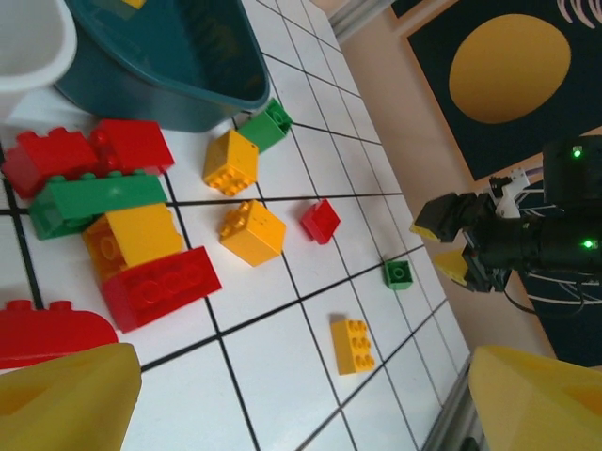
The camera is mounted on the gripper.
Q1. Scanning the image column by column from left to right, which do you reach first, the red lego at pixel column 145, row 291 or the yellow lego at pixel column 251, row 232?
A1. The red lego.

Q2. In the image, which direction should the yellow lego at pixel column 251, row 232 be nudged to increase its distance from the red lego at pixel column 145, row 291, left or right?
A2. Right.

